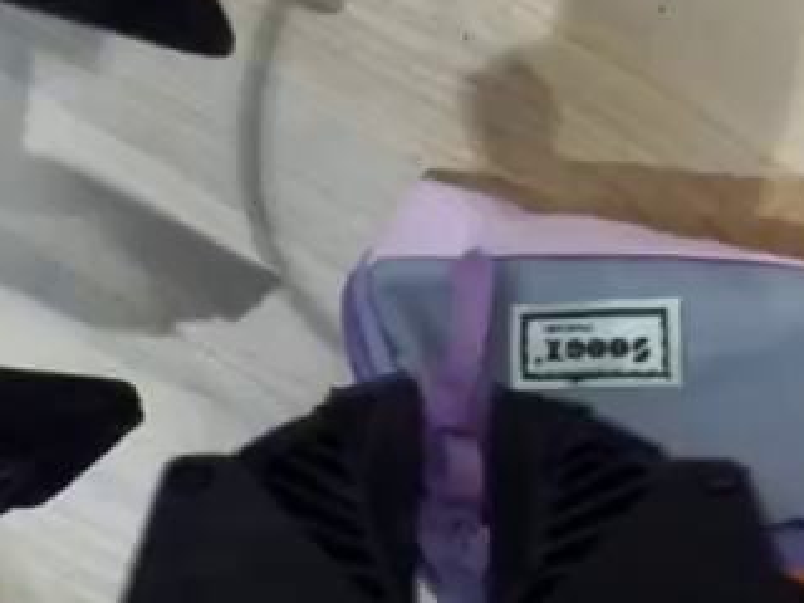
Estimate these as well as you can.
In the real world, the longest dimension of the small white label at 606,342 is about 4.0 cm.
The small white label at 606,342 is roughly 1.9 cm across.
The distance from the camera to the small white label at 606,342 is 21.9 cm.
